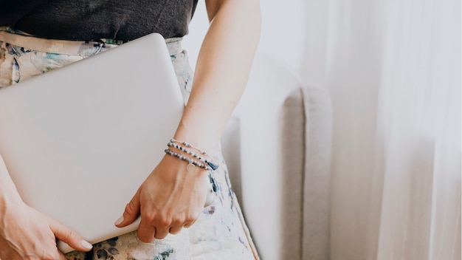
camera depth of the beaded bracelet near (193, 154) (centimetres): 86.0
